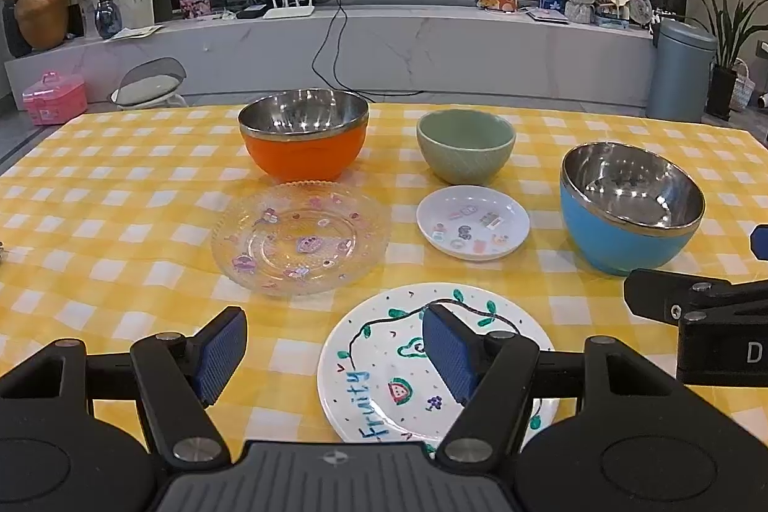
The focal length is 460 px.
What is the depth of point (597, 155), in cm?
34.2
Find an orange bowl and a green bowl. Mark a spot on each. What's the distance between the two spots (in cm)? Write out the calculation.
Orange bowl: at (299, 136), depth ~ 38.5 cm
Green bowl: at (464, 156), depth ~ 38.9 cm
Gap in the image plane ~ 14.2 cm
Depth gap = 38.9 - 38.5 = 0.4 cm
Total distance = sqrt(gap in the image plane**2 + depth gap**2) = sqrt(14.2**2 + 0.4**2) = 14.2 cm
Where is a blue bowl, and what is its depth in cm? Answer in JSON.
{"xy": [657, 201], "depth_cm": 31.4}
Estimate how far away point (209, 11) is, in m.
1.91
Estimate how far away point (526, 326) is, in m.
0.27
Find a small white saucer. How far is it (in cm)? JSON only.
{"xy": [474, 223], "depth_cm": 37.9}
